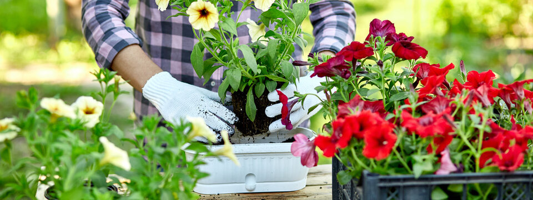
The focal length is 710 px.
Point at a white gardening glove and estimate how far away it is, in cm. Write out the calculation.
Position in the image: (188, 103)
Opposite edges: (146, 84), (234, 123)
Size in pixels = √((234 - 146)² + (123 - 84)²) = 96 px
Physical size ≈ 20.5 cm
Distance = focal length × physical size / size in pixels = 710 × 20.5 / 96 = 151.6 cm
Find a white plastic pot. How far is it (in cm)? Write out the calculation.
Position in the image: (255, 166)
Opposite edges: (199, 180), (298, 159)
Size in pixels = √((298 - 199)² + (180 - 159)²) = 101 px
Physical size ≈ 19.0 cm
Distance = focal length × physical size / size in pixels = 710 × 19.0 / 101 = 133.6 cm
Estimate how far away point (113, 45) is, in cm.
166.8
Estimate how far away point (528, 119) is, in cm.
114.0
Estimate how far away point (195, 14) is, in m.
1.222
